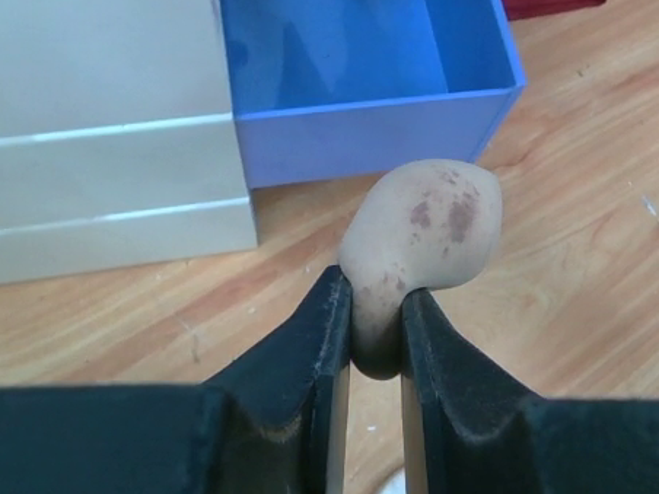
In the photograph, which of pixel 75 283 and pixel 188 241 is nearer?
pixel 188 241

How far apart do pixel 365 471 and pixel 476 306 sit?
4.38 inches

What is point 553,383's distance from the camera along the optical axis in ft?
1.173

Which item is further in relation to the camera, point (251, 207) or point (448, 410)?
point (251, 207)

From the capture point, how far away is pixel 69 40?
169 millimetres

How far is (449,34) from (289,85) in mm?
83

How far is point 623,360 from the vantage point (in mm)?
363

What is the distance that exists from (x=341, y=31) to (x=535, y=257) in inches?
7.03

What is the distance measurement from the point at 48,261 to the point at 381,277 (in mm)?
258

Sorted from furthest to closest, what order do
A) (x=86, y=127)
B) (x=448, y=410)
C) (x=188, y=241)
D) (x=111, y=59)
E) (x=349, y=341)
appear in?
1. (x=188, y=241)
2. (x=86, y=127)
3. (x=111, y=59)
4. (x=349, y=341)
5. (x=448, y=410)

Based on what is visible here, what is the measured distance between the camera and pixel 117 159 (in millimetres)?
238

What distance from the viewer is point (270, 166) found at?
0.891 feet

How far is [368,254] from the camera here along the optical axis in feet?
0.427

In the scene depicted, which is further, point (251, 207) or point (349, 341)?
point (251, 207)

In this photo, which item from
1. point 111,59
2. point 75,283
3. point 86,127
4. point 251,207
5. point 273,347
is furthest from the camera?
point 75,283

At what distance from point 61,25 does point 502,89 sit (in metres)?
0.161

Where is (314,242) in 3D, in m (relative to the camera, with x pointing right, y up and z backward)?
(-0.008, 0.003, -0.377)

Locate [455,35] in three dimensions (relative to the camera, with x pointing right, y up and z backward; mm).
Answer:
(61, 101, -292)

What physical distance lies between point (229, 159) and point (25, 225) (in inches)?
4.02

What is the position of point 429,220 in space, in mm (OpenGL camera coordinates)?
(21, 6, -130)

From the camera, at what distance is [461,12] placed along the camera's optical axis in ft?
0.913

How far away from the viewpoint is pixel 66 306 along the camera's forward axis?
360 millimetres

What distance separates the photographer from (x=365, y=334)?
127 mm
